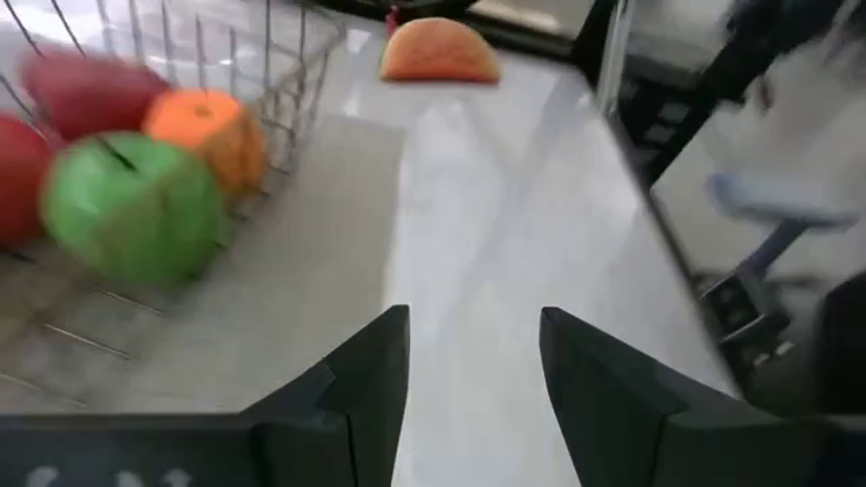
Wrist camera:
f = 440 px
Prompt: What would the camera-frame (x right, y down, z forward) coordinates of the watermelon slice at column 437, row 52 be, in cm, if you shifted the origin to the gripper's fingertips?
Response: (-0.9, -23.4, 37.0)

